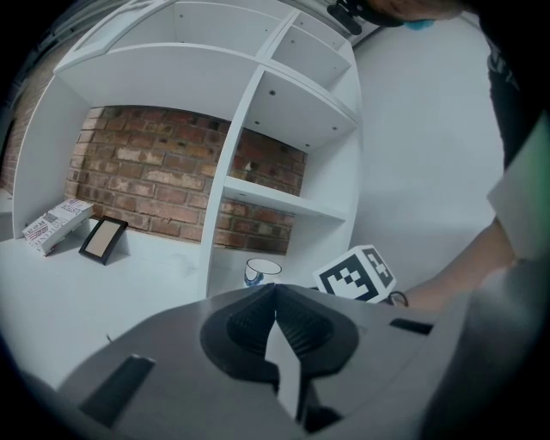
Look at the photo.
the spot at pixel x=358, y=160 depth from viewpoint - 27.4 cm
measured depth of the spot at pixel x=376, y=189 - 53.0 cm
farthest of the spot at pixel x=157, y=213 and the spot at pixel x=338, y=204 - the spot at pixel x=157, y=213
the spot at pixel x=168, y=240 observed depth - 33.3 cm
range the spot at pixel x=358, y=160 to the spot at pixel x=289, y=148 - 34.3 cm
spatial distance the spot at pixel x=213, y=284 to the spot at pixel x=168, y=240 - 19.6 cm
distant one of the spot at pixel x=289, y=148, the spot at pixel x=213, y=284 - the spot at pixel x=289, y=148
